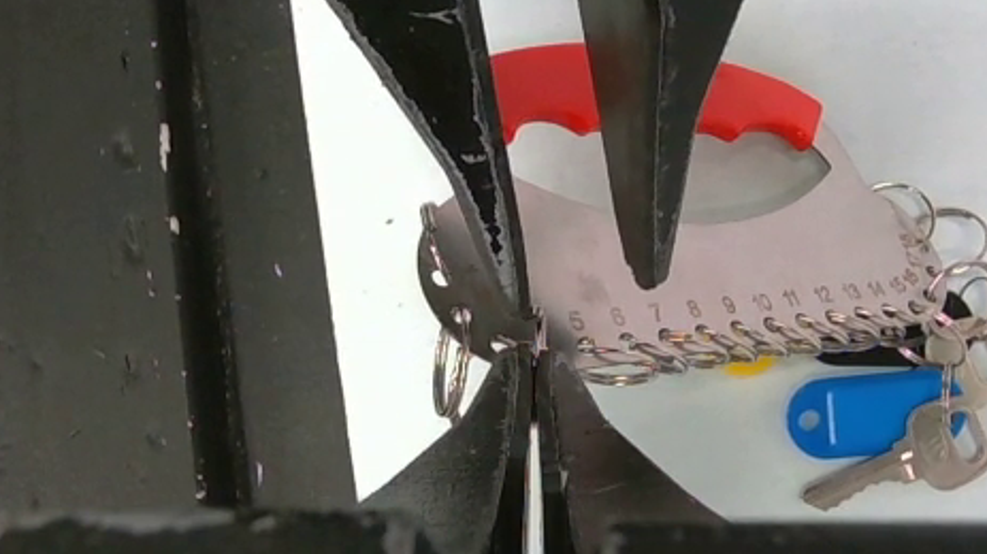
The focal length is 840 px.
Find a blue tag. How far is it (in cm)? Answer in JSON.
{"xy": [843, 416], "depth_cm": 22.4}
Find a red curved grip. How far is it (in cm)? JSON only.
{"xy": [544, 86], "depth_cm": 20.2}
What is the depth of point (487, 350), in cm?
16.1
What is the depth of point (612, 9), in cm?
13.2
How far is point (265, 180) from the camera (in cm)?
25.7
